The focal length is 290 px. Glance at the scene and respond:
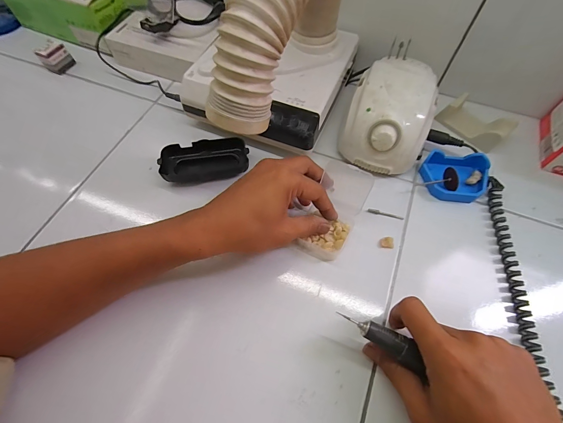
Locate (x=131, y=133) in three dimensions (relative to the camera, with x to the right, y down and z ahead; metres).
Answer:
(-0.221, -0.114, 0.428)

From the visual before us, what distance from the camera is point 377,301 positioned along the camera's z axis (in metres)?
0.31

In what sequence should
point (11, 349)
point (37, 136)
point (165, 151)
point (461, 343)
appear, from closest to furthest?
point (461, 343) < point (11, 349) < point (165, 151) < point (37, 136)

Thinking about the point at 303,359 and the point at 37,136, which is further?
the point at 37,136

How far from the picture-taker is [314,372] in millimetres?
277

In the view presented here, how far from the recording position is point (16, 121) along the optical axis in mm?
646

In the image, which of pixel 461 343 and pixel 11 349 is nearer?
pixel 461 343

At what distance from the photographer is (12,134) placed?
64.7cm

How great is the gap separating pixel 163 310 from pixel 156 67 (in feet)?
1.28

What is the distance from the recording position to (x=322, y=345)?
0.943ft

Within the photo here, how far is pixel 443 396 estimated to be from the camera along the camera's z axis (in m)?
0.21

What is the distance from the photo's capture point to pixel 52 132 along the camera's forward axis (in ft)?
2.36

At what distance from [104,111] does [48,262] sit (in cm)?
71.0

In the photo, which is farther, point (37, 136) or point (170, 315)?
point (37, 136)

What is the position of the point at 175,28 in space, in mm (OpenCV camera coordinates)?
(-167, -290, 462)

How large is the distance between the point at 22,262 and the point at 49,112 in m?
0.63

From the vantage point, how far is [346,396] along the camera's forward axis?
0.27 meters

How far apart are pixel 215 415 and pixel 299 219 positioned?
19.8 centimetres

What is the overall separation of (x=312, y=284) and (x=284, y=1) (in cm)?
26.2

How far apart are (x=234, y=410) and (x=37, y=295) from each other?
0.641 feet

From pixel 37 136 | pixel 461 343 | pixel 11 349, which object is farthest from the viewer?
pixel 37 136

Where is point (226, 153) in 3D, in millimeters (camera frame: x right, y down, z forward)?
(-76, -79, 400)

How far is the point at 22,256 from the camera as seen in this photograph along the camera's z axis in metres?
0.25
